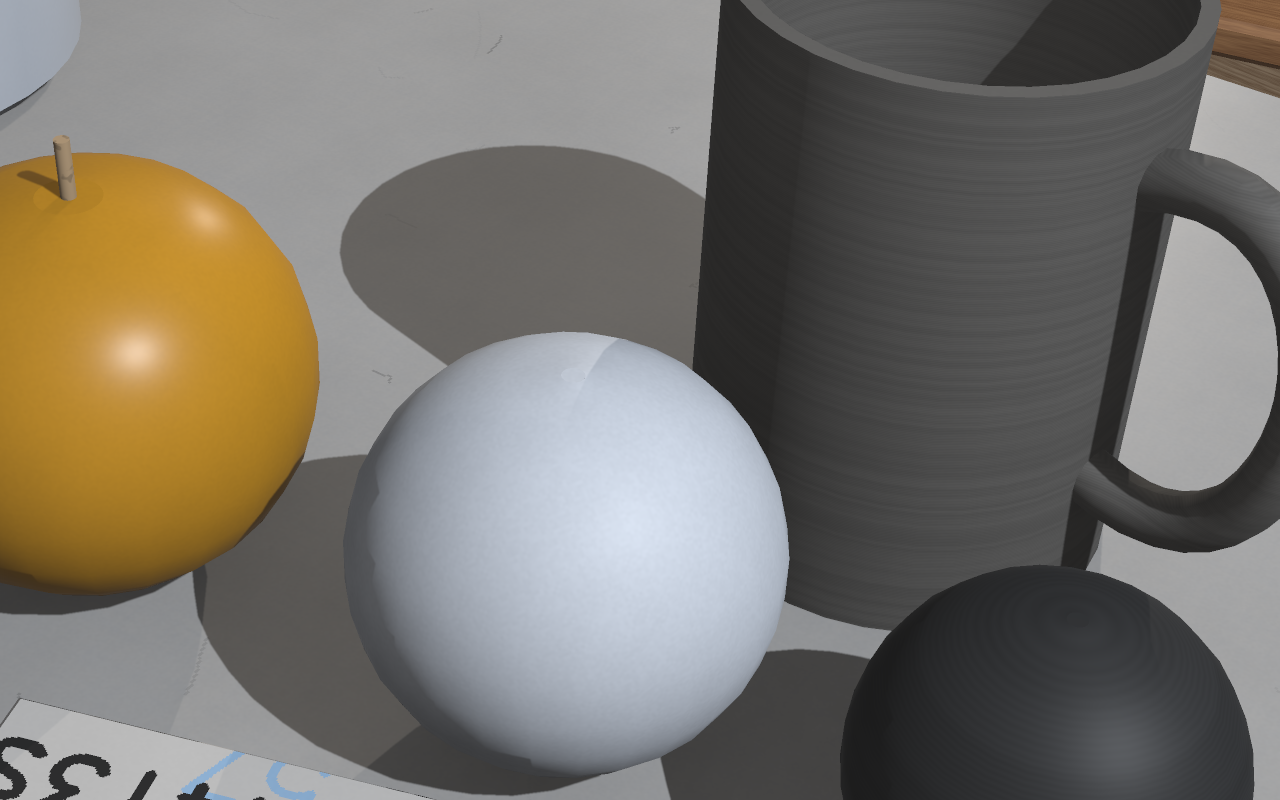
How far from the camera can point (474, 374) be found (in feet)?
1.044

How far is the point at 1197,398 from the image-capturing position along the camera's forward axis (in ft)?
1.405

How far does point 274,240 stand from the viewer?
1.498 ft

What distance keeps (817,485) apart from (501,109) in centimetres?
17.6

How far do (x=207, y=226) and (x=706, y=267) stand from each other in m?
0.081

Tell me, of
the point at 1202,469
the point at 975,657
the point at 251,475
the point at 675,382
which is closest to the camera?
the point at 975,657

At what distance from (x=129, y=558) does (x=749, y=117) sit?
11.7 cm

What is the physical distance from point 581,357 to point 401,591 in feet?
0.138

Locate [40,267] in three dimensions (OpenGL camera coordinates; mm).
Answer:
(-89, 20, -330)

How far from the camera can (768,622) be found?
32.2 cm

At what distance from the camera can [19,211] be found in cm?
33.9

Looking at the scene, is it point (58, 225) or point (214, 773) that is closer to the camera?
point (214, 773)

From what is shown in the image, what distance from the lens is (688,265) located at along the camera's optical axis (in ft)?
1.498

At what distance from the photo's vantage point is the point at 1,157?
47.7cm

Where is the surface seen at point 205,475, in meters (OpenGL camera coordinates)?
(-0.066, -0.012, -0.339)

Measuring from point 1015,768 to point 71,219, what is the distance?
0.163 m

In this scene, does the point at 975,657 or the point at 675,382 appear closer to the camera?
the point at 975,657

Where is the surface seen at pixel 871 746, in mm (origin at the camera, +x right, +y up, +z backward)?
(31, -47, -298)

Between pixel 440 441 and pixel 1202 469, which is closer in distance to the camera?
pixel 440 441

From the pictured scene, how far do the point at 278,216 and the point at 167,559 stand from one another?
0.133 meters

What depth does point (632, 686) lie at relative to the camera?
306 millimetres

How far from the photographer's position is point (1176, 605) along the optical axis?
1.249ft

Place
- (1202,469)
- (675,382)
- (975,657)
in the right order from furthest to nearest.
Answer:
(1202,469)
(675,382)
(975,657)
